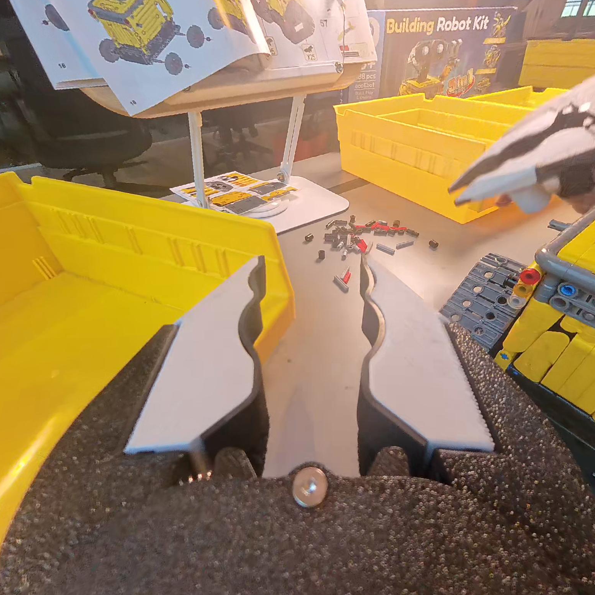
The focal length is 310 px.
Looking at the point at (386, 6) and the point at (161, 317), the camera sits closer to the point at (161, 317).
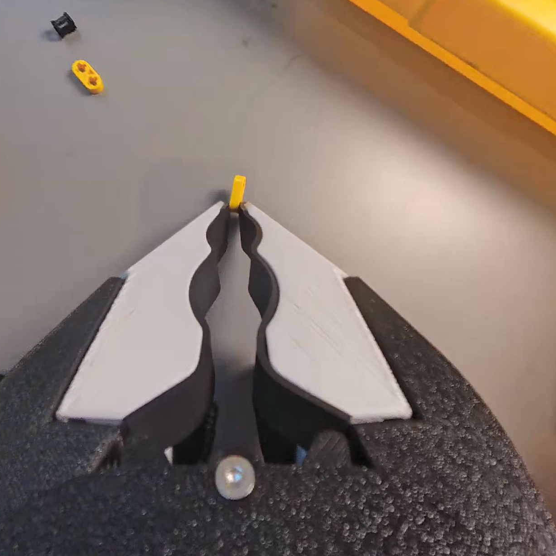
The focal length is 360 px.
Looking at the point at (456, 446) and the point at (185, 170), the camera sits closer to the point at (456, 446).
